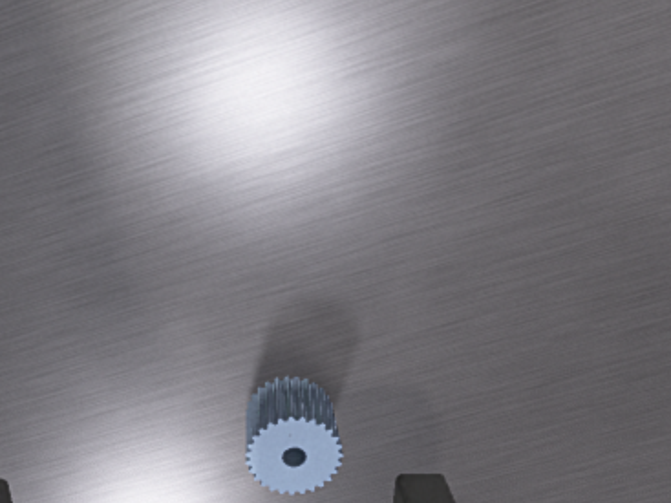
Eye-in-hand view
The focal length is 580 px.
Q: Distance to pixel column 651, row 494 exceeds distance to the tray near column 264, row 196 by how much?
A: 0.050 m
Q: Check whether the distance from the camera to pixel column 189, row 154 exceeds 0.1 m. Return a boolean.
A: true
Q: From this vantage point, how far off is the gear near column 291, row 425?
A: 0.138 m
Q: Determine whether pixel column 178, row 99 or pixel column 476, row 502 is closer to the camera.
A: pixel column 178, row 99
Q: distance camera pixel column 450, row 278
A: 0.151 m
Q: How far does the camera sit from pixel column 79, row 207?
A: 0.131 m
